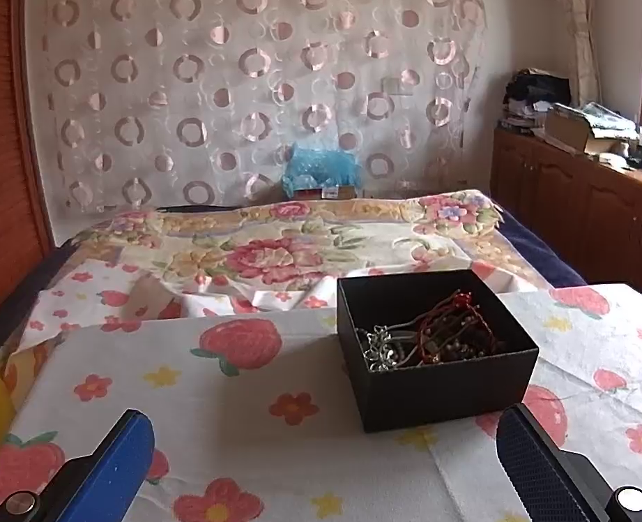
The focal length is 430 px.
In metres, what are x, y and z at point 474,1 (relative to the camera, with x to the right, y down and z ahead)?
(0.796, -1.383, 1.866)

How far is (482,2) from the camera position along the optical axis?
1.88 metres

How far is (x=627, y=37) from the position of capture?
4.845ft

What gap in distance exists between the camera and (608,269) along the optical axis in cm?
143.2

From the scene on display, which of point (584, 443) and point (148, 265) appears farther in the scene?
point (148, 265)

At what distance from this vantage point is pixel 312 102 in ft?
6.72

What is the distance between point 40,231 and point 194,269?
54.1 cm

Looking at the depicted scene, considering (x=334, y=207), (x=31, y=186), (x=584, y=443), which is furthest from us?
(x=334, y=207)

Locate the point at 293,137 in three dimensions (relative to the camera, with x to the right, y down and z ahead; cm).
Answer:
(-14.0, -62.1, 210.2)

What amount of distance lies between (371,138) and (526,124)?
82.4cm

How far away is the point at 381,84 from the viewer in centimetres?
202.4

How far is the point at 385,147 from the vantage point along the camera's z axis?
215.6 cm

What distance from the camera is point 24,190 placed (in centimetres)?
103.2

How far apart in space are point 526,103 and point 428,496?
2.21m

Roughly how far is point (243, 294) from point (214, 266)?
228 millimetres

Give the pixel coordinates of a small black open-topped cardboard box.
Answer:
[438, 353]

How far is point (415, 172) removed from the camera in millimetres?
2178

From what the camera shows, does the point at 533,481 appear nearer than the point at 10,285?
Yes
